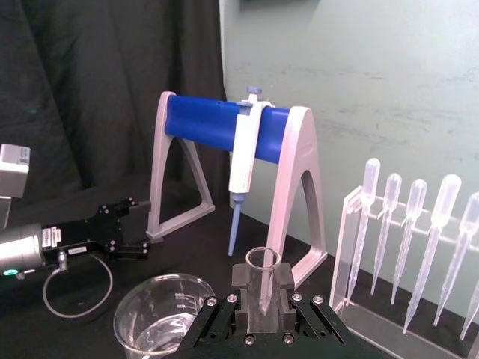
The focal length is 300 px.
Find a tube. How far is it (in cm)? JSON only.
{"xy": [263, 261], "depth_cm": 15.0}
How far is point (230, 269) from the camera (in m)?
0.512
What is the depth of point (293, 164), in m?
0.357
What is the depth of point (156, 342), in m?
0.324
